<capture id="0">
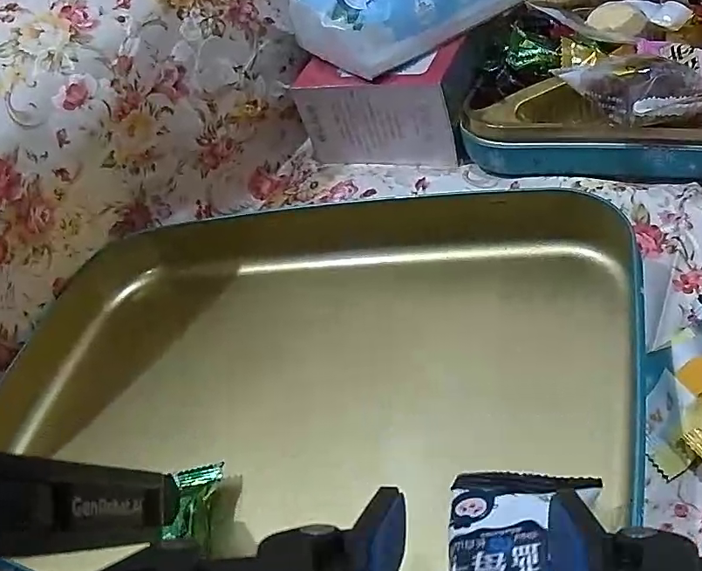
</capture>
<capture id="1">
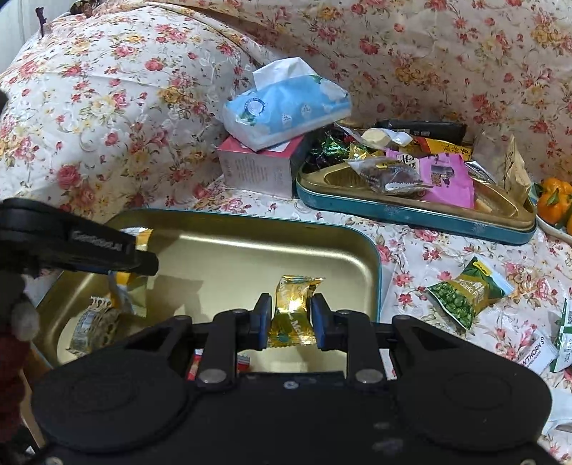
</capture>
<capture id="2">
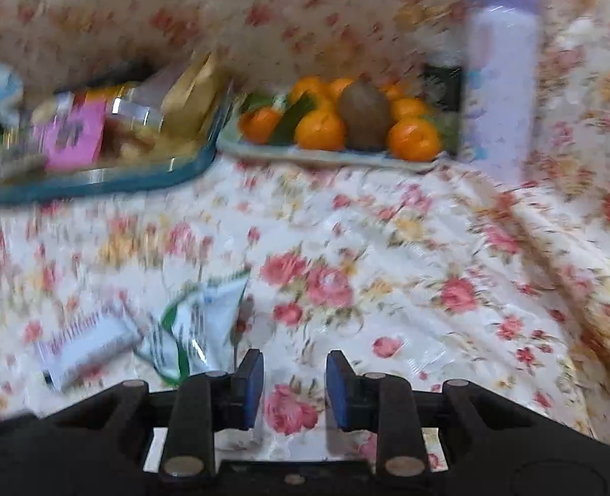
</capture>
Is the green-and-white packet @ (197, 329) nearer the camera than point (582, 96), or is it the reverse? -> the green-and-white packet @ (197, 329)
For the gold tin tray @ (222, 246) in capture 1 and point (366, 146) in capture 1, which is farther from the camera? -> point (366, 146) in capture 1
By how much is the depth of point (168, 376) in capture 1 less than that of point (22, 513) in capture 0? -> 5.2 cm
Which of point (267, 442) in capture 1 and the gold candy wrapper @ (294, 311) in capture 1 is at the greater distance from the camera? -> the gold candy wrapper @ (294, 311) in capture 1
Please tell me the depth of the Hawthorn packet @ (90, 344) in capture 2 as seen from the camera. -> 17.3 cm
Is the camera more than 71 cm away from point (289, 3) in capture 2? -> no
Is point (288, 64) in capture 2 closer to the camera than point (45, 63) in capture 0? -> no
